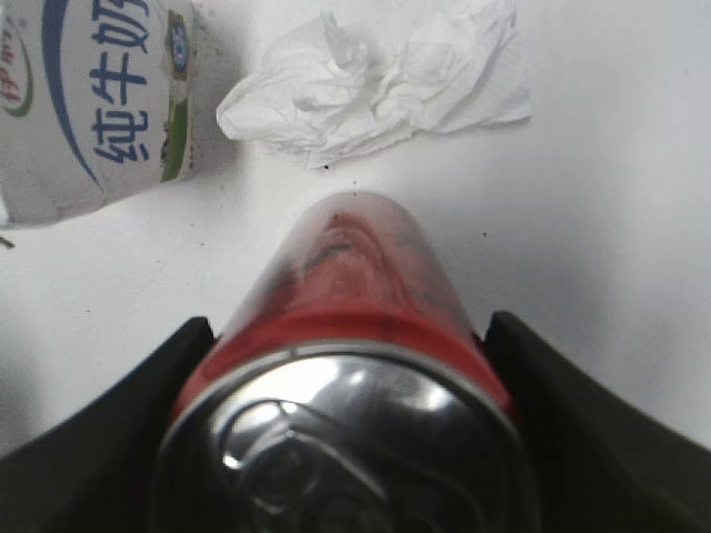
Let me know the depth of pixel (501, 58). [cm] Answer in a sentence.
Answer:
Pixel (501, 58) sits 18.0cm from the camera.
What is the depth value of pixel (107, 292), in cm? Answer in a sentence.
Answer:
Pixel (107, 292) appears at a camera distance of 21.6cm.
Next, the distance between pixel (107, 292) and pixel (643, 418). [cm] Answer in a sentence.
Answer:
The direct distance between pixel (107, 292) and pixel (643, 418) works out to 19.5cm.
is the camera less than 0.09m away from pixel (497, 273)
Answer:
no
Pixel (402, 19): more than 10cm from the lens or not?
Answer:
yes
